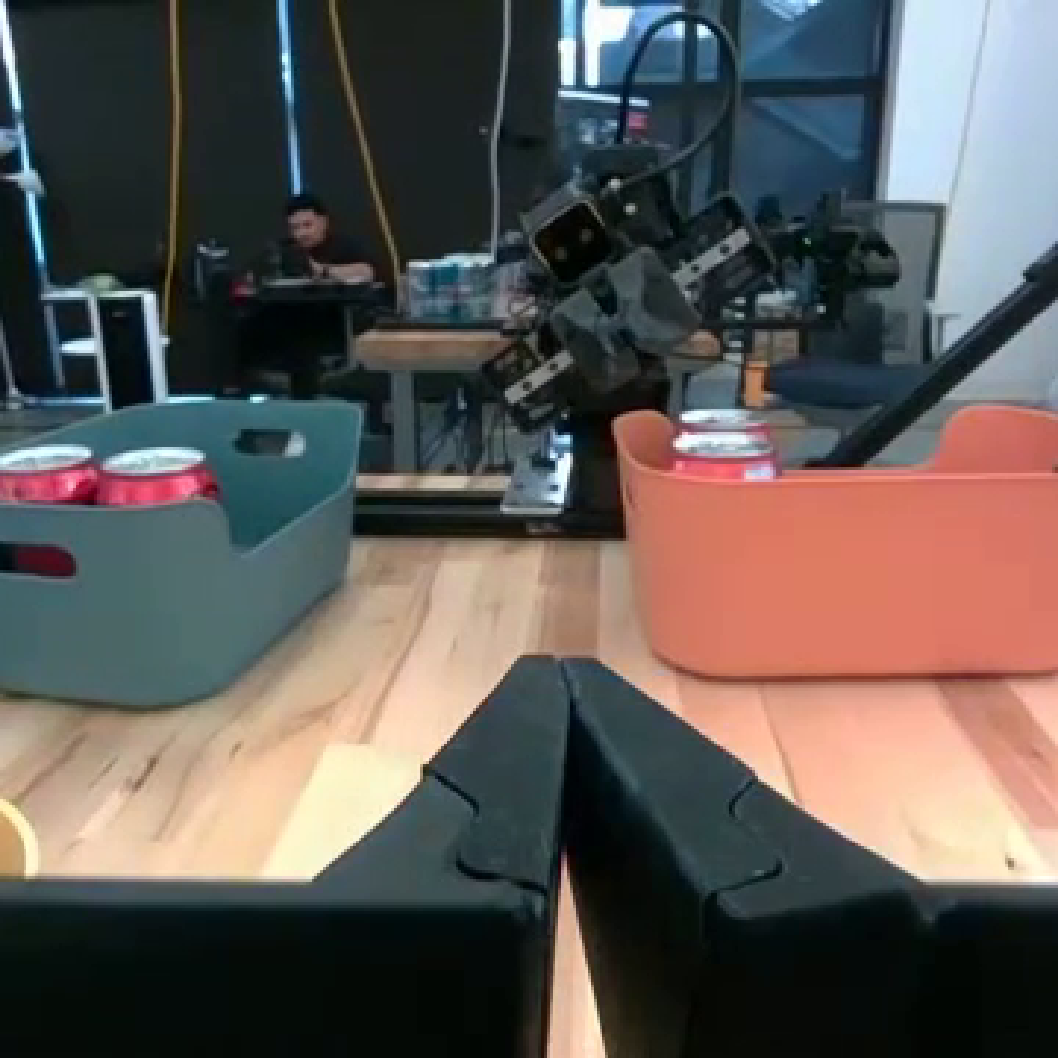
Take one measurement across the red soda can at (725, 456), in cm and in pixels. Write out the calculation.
True size ≈ 5.3 cm
Opposite edges: (677, 456), (774, 456)
Size in pixels = 774 - 677 = 97 px
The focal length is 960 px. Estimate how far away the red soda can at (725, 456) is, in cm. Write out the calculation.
Depth = focal length × true size / size in pixels = 960 × 5.3 / 97 = 52.5 cm
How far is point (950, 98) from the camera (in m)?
3.739
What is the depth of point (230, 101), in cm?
378.9
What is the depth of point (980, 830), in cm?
38.5
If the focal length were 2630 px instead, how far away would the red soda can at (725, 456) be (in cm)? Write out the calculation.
Depth = focal length × true size / size in pixels = 2630 × 5.3 / 97 = 143.7 cm
